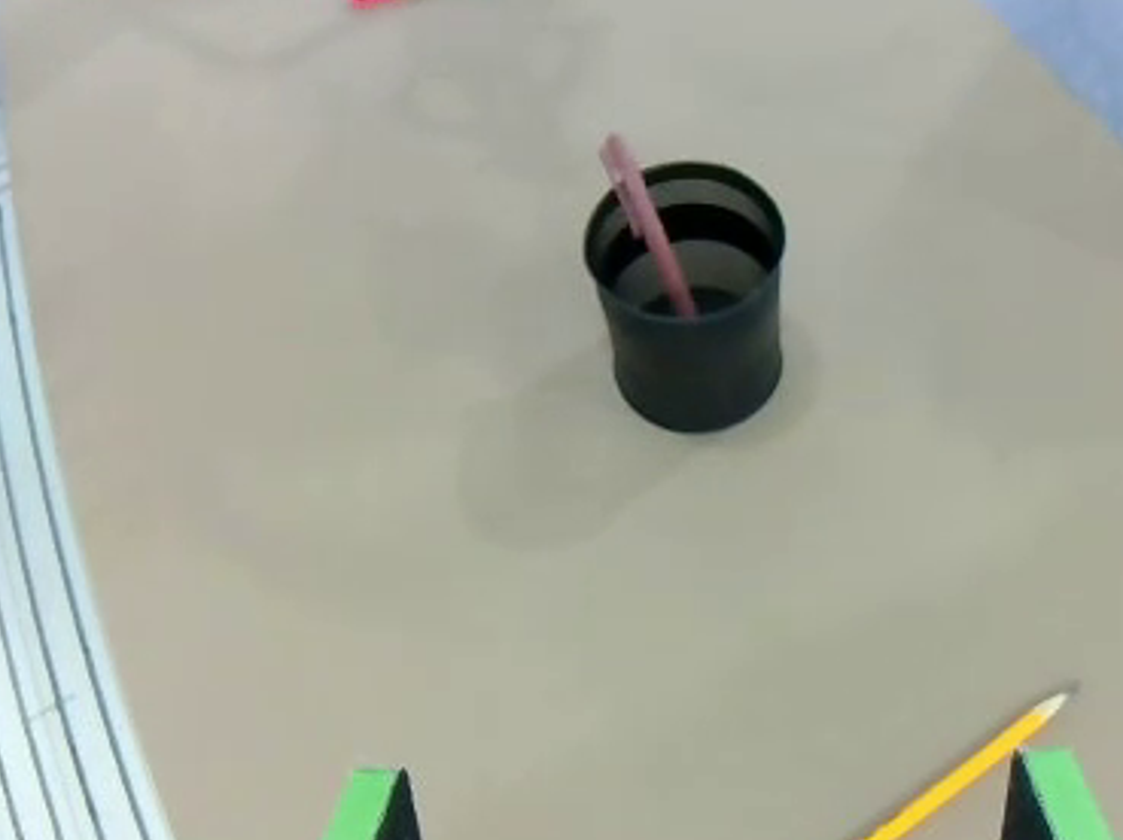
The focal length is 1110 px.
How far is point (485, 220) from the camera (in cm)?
58.1
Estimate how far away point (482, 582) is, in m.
0.493
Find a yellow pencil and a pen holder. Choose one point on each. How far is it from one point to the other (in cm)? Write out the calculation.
Yellow pencil: at (1036, 722), depth ≈ 44.6 cm
Pen holder: at (704, 372), depth ≈ 47.2 cm
Offset in the image plane ≈ 20.4 cm
Depth offset = 47.2 - 44.6 = 2.6 cm
Distance = √(offset in the image plane² + depth offset²) = √(20.4² + 2.6²) = 20.6 cm
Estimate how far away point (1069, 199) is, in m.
0.563
